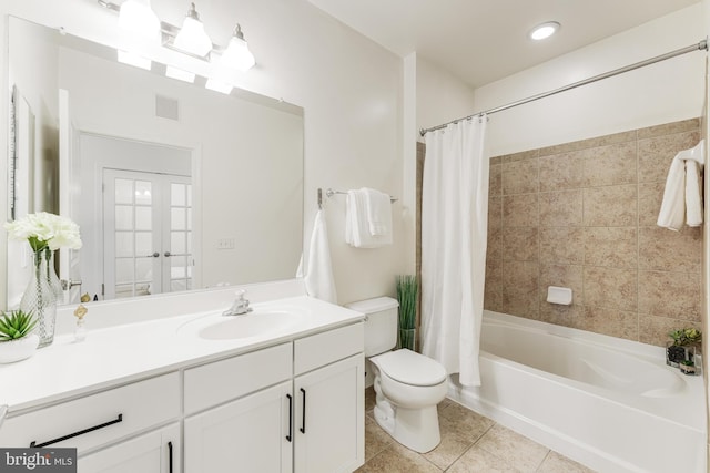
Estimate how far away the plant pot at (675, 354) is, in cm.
175.6
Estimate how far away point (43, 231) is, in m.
0.943
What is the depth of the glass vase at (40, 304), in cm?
97.3
